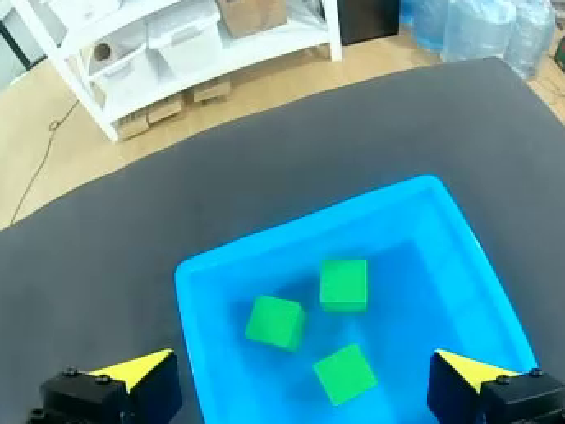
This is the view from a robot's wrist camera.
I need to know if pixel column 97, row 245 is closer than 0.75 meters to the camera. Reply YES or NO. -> YES
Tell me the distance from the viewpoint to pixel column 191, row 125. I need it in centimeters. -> That's 147.2 centimeters.
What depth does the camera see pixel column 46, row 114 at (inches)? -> Roughly 74.9 inches.
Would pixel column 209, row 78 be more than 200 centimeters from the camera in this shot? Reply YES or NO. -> NO
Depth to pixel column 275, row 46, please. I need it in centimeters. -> Looks like 137.1 centimeters.
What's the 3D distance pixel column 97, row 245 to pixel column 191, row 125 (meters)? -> Roughly 1.248 meters.
